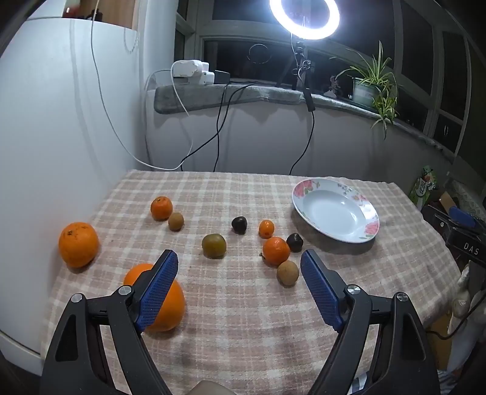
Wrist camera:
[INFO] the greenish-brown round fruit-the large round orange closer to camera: large round orange
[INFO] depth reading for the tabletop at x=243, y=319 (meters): 0.180
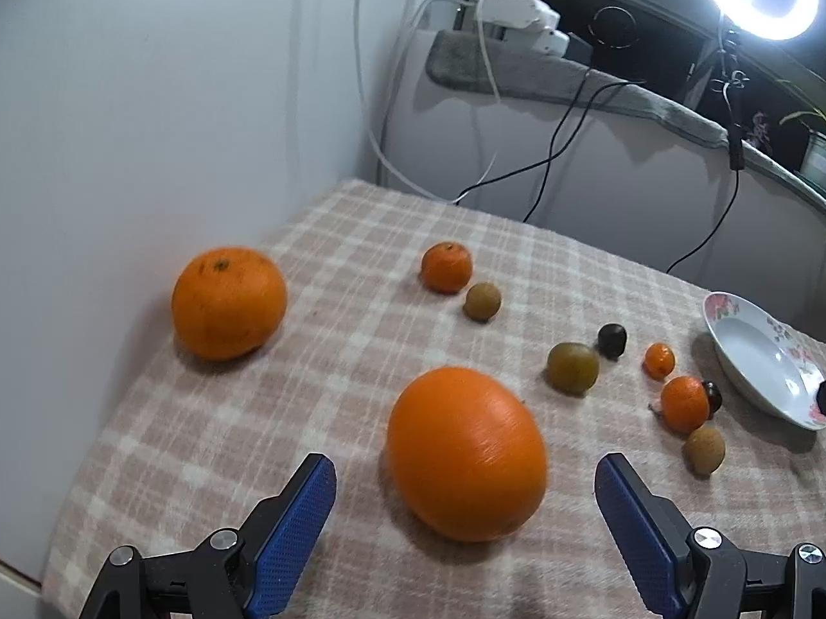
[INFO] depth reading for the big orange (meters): 0.136
